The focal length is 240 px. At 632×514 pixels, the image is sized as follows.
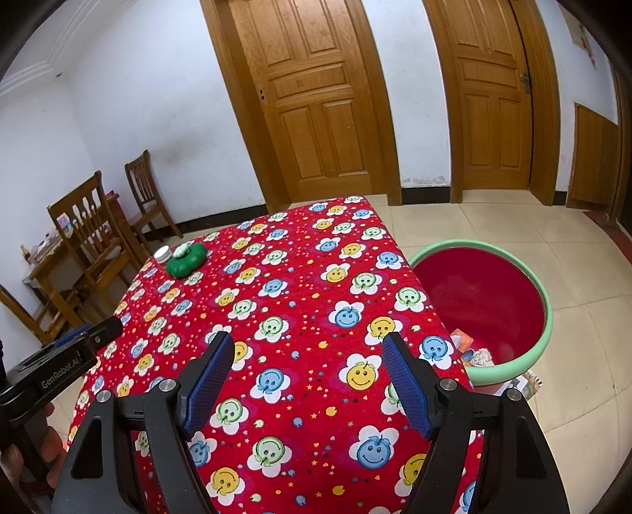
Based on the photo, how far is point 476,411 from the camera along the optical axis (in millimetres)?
60

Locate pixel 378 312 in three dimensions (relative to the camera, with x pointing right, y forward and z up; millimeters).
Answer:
(73, 254, -45)

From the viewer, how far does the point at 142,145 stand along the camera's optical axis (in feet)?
5.076

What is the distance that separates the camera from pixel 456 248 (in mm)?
352

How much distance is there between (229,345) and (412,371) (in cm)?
8.0

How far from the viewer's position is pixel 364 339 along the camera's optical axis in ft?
0.763

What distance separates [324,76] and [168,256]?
1532 millimetres

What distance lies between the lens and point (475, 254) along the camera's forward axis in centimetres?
34.1

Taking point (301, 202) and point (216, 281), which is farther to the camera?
point (301, 202)

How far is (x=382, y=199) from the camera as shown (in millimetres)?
1665

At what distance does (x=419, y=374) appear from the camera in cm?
7.9

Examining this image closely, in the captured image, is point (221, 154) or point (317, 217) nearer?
point (317, 217)

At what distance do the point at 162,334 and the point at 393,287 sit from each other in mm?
332

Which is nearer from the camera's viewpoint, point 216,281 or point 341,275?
point 341,275

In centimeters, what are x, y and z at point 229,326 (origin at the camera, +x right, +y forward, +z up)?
(-10.2, 29.1, -7.0)

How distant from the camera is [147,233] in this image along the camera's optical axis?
7.061 ft

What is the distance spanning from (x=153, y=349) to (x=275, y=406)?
0.721 feet

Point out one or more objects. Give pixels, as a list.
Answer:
- basin [541, 289]
